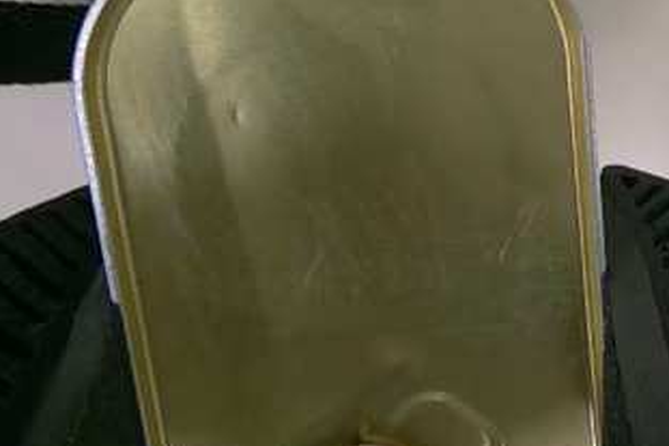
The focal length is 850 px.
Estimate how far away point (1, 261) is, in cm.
9.3
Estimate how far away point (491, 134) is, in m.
0.09
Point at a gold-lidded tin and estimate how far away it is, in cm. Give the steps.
Location: (332, 102)
Edge pixels: (120, 302), (599, 267)
Size in pixels = sqrt((599 - 120)^2 + (302 - 267)^2) = 480 px
Real size: about 5.3 cm
Depth = focal length * real size / size in pixels = 850 * 5.3 / 480 = 9.4 cm
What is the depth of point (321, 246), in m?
0.09
